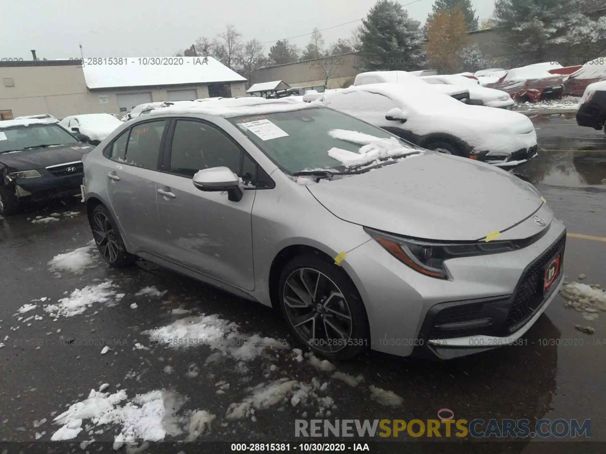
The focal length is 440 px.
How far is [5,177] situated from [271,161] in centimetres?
610

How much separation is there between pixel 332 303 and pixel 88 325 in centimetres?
219

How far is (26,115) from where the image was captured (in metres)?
30.7

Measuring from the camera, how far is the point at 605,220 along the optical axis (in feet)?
15.3

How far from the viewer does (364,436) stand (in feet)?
7.38

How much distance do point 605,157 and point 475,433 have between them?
7354 mm

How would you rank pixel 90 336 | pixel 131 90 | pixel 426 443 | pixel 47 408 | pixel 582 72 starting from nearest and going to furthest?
pixel 426 443 → pixel 47 408 → pixel 90 336 → pixel 582 72 → pixel 131 90

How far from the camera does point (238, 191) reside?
2.96 meters

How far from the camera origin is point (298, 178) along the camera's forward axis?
9.40ft

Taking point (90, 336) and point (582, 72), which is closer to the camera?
point (90, 336)

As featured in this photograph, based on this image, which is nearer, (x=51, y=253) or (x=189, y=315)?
(x=189, y=315)

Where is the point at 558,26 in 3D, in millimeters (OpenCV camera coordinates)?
(18153, -14313, 31141)

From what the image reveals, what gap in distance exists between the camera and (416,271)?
7.52 feet

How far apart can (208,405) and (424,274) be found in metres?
1.45

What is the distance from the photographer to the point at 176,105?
4586 millimetres

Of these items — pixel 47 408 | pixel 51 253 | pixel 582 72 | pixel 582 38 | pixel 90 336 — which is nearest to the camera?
pixel 47 408

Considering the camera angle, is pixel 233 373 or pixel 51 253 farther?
pixel 51 253

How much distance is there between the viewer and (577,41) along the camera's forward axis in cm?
3036

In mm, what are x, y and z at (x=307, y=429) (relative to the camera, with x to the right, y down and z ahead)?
(26, 1077, 2328)

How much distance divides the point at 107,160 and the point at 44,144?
4794mm

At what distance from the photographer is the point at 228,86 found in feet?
142

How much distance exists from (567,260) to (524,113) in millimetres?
15470

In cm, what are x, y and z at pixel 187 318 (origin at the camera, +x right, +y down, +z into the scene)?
(-93, 74, 352)
